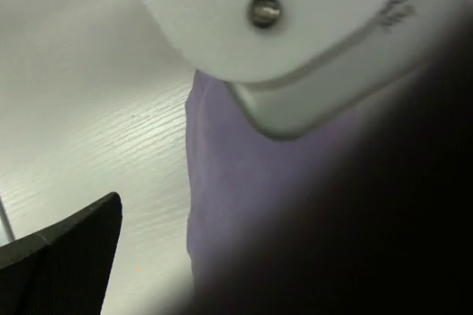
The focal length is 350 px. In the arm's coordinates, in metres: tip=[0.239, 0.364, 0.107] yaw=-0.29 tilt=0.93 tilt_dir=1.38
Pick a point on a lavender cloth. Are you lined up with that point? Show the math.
Lavender cloth: at (226, 174)
Going straight down, the gripper lands at: (242, 190)
Offset right in the image ≈ -0.010 m
Offset up in the image ≈ 0.012 m
Image right, in the arm's axes = (cos(yaw), sin(yaw)) = (cos(-0.29), sin(-0.29)) = (0.958, -0.286)
Image up, in the arm's axes = (-sin(yaw), cos(yaw)) = (0.286, 0.958)
Move = offset right × image right + offset up × image up = -0.010 × (0.958, -0.286) + 0.012 × (0.286, 0.958) = (-0.006, 0.014) m
New position = tip + move = (0.239, 0.364) + (-0.006, 0.014) = (0.233, 0.378) m
Distance to move = √((-0.006)² + 0.014²) = 0.015 m
Lined up (within 0.02 m)? 0.015 < 0.02, so yes
